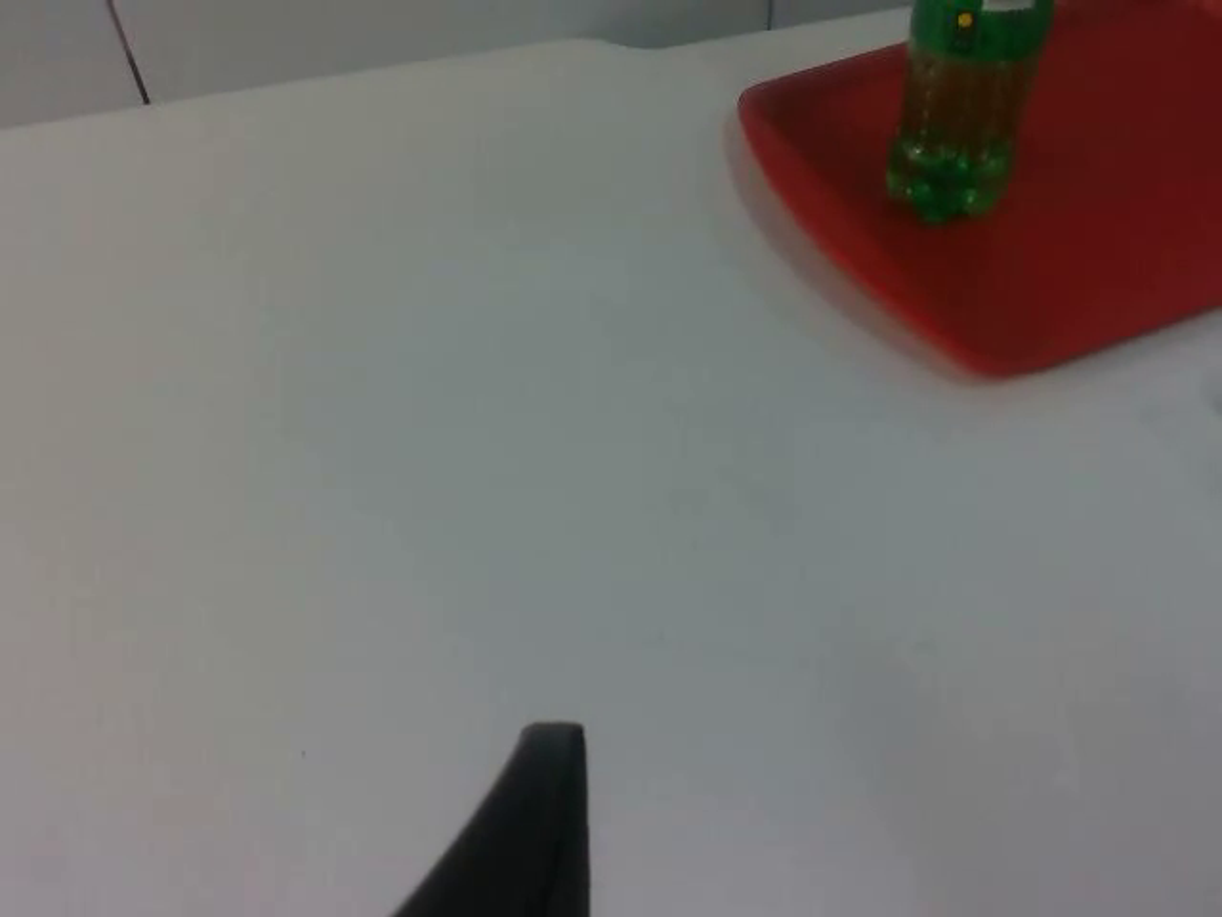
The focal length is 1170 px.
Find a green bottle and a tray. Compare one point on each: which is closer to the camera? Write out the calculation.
Green bottle: at (974, 48), depth ≈ 53.9 cm
Tray: at (1096, 253), depth ≈ 60.1 cm
Comparison: 53.9 < 60.1
Answer: green bottle
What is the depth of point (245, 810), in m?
0.413
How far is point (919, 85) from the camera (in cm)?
57.2
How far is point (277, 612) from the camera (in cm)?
46.7
